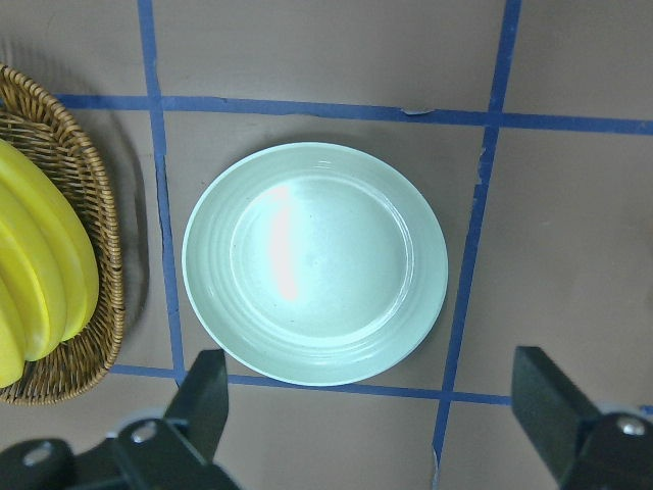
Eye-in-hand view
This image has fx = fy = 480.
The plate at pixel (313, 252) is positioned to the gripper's left.
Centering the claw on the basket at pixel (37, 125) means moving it 23 centimeters to the left and 8 centimeters up.
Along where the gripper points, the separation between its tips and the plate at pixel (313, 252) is 21 centimeters.
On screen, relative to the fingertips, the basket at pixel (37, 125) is higher.
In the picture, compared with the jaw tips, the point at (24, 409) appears lower.
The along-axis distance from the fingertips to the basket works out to 20 centimeters.
